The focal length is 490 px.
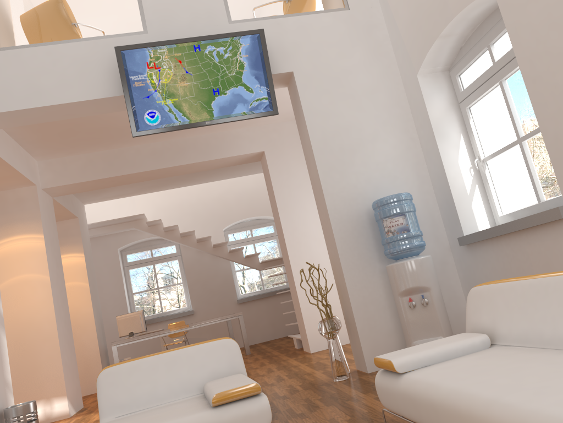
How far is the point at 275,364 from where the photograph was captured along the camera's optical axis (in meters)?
6.43

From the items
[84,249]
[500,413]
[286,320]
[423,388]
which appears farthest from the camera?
[286,320]

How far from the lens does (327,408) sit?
11.4ft

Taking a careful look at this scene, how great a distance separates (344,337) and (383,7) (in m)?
4.30

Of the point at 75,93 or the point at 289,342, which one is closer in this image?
the point at 75,93

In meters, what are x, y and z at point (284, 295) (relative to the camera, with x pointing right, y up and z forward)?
(0.07, -1.86, 10.82)

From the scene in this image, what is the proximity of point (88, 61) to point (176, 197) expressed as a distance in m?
6.42

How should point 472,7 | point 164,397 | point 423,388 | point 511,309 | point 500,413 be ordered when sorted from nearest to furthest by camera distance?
point 500,413, point 423,388, point 511,309, point 164,397, point 472,7

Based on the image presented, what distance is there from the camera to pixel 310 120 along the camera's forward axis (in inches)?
190

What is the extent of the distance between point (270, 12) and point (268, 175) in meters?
2.76

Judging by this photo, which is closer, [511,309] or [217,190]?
[511,309]

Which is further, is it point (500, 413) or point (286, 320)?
point (286, 320)

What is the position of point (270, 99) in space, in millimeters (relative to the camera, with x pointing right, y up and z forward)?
(-109, 1080, 4708)

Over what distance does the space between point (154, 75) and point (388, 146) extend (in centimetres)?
236

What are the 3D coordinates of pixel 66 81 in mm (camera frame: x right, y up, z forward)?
(-1998, 1205, 4537)

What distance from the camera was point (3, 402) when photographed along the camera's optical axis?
4.23 m

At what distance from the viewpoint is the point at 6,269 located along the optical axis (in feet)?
20.4

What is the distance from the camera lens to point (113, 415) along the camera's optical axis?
2.89 m

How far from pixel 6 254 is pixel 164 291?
6.42m

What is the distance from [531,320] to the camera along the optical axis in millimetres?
2206

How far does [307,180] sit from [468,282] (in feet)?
10.6

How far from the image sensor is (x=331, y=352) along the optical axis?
14.5 feet

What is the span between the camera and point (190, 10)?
4879 mm
